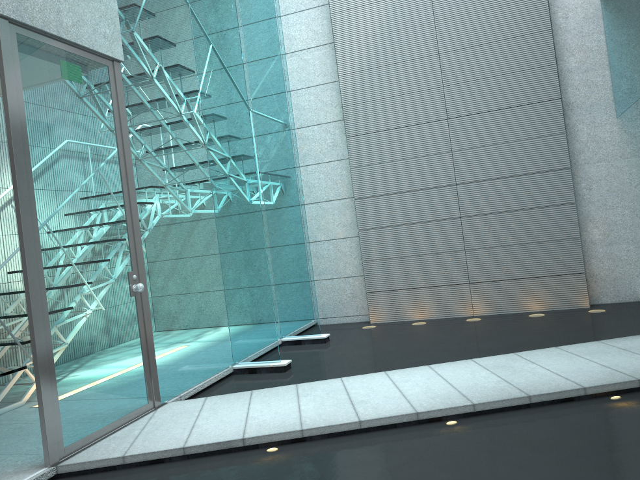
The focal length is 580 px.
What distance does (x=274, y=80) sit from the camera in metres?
5.09

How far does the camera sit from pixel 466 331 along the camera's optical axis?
476 cm

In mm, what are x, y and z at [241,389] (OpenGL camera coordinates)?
(-510, -973, -3773)

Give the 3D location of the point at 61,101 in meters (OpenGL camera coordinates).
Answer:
(-1.32, 0.70, -2.90)

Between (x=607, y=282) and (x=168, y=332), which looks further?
(x=607, y=282)

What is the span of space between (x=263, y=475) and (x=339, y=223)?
380 centimetres

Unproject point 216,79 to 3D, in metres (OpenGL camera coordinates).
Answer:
(-0.76, 1.19, -4.23)

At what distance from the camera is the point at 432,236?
5.49 m

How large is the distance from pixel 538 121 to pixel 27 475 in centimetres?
465

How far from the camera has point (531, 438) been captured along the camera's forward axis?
7.84 feet

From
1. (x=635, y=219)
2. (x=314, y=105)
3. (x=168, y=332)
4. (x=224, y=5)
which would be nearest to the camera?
(x=168, y=332)

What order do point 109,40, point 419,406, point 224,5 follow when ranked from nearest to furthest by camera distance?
point 419,406 < point 109,40 < point 224,5

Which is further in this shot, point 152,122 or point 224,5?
point 224,5

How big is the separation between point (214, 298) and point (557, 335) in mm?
2482

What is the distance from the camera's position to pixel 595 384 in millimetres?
2783

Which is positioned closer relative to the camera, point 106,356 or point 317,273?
point 106,356

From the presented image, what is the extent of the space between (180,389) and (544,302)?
131 inches

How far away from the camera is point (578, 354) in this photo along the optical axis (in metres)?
3.36

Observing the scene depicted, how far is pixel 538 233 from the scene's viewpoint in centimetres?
520

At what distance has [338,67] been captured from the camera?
5698 millimetres

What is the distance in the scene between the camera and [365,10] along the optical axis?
5588 mm

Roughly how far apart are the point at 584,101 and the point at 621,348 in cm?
269

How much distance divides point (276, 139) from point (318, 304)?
1883mm
